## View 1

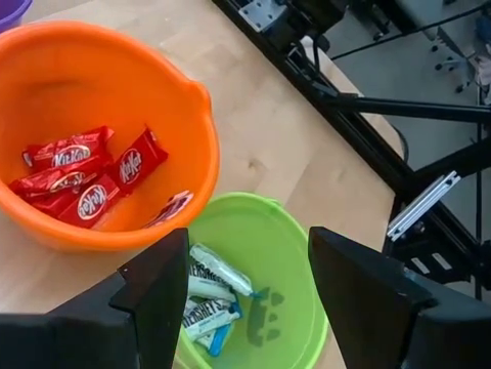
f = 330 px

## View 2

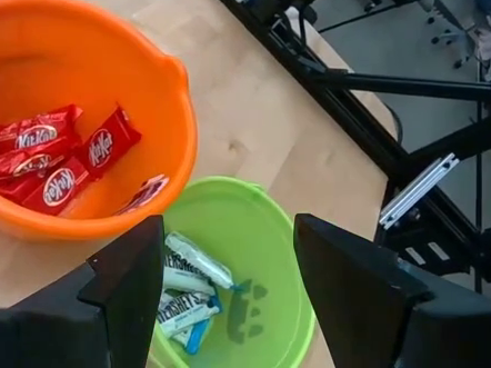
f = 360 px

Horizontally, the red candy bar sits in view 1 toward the left.
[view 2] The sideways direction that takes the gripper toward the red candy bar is left.
